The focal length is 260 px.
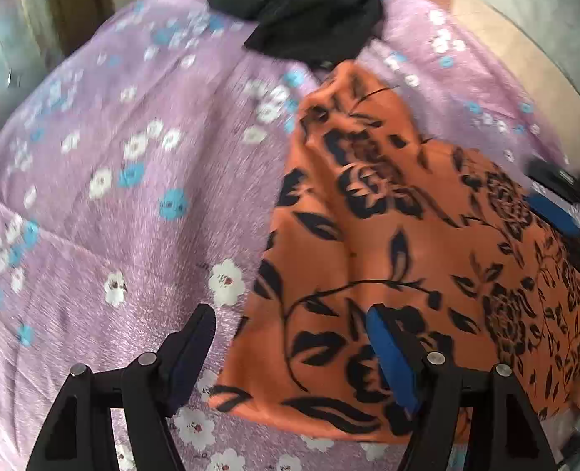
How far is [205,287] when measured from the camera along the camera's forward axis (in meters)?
0.141

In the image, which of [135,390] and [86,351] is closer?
[135,390]

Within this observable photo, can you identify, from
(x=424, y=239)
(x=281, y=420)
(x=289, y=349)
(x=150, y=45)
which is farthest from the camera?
(x=150, y=45)

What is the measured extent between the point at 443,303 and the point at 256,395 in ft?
0.376

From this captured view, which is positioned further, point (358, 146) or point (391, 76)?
point (391, 76)

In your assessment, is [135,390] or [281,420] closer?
[135,390]

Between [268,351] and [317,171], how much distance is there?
109 mm

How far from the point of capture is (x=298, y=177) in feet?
0.502

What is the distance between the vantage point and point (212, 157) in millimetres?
176

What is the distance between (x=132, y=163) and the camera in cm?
16.6

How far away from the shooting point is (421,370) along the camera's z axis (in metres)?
0.064

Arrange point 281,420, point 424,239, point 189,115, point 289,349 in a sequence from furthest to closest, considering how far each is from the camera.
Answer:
point 189,115 > point 424,239 > point 289,349 > point 281,420

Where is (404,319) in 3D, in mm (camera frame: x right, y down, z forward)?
(62, 45, 122)

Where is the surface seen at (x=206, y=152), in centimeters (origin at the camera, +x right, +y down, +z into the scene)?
(-6.3, -6.3, 17.7)

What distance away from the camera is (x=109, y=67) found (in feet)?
0.707

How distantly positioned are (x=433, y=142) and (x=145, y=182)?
0.250 m

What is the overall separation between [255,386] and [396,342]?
0.198 feet

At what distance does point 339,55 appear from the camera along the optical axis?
0.251 metres

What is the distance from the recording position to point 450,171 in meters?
0.189

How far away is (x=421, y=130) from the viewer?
235 millimetres

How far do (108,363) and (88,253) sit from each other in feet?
0.245

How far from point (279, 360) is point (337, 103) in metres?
0.190

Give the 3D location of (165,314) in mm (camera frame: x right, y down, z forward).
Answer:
(-72, 45, 129)
